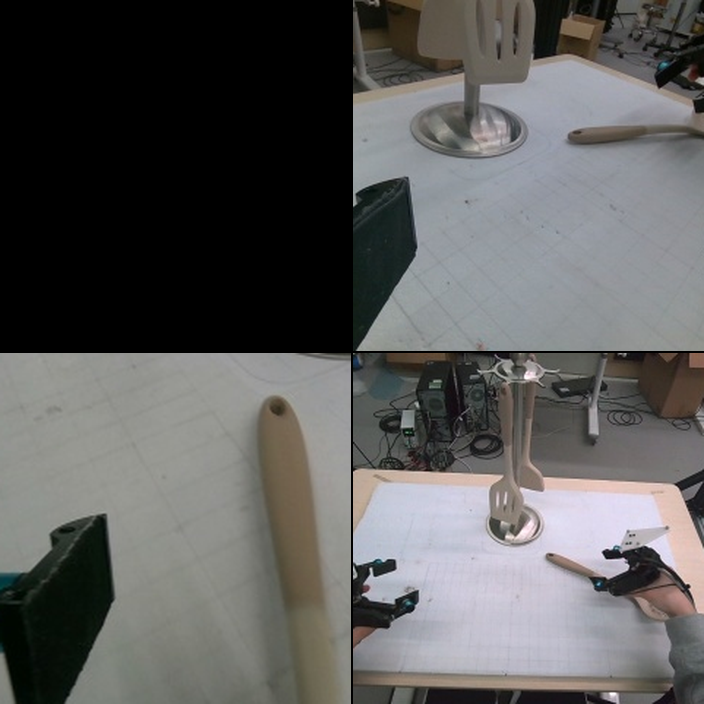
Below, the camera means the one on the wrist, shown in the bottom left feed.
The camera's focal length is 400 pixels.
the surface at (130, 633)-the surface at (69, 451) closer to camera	the surface at (130, 633)
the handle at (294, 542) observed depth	17 centimeters
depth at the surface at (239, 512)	19 centimeters
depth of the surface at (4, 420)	24 centimeters
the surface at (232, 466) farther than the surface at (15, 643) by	14 centimeters
